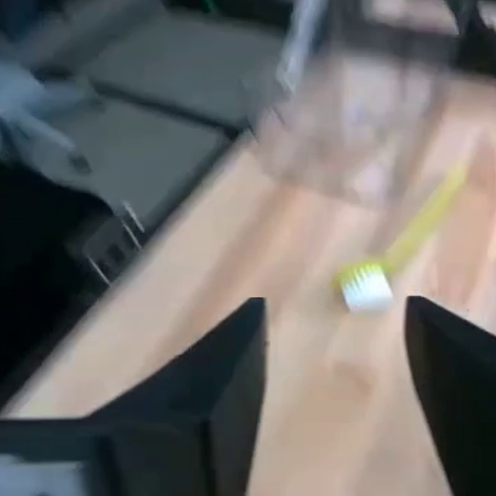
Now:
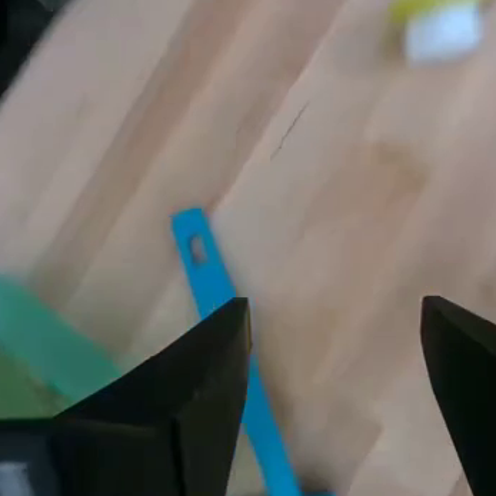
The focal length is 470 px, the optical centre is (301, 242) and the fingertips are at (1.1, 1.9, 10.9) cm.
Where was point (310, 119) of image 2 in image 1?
[285, 351]
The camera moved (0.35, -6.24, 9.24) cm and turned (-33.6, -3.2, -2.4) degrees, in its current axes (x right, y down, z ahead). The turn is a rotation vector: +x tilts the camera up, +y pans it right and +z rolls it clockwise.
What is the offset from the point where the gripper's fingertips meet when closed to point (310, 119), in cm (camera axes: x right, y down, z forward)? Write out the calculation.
Same point in image 1: (285, 351)
Lens distortion: small
Corrected for the turn = (285, 351) rotated by (33.6, 3.2, 2.4) degrees = (313, 66)
Disparity in y = 66 - 119 = -53 px
Pixels from centre = 66 - 242 = -176 px
Depth = (focal length * move down - pixels from centre * move ahead) / disparity = (470 * (-6.24) - (-176) * 9.24) / (-53) = (-2932.8 - (-1626.24)) / (-53) = -1306.56 / (-53) = 24.7 cm
Right of the camera = (x - centre x) * depth / focal length = (310 - 301) * 24.7 / 470 = 0.5 cm
Down from the camera = (y - centre y) * depth / focal length = (119 - 242) * 24.7 / 470 = -6.5 cm
From the fingertips = (right, down, depth) - fingertips = (0.5, -6.5, 24.7) - (1.1, 1.9, 10.9) = (-0.6, -8.4, 13.8) cm
Between the fingers? no
